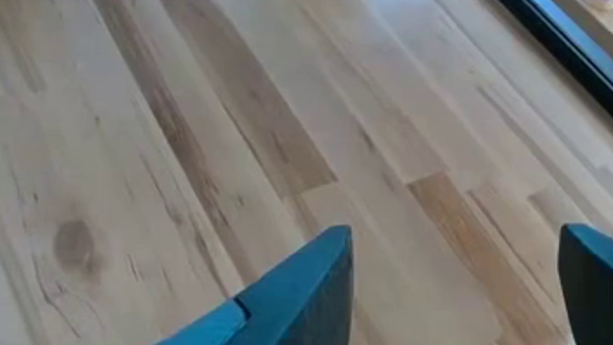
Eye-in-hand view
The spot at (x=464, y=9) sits 56.0 centimeters from the camera.
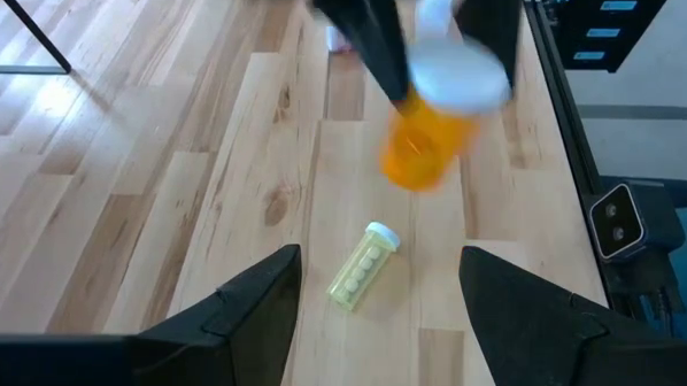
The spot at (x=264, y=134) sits 35.8 centimeters from the camera.
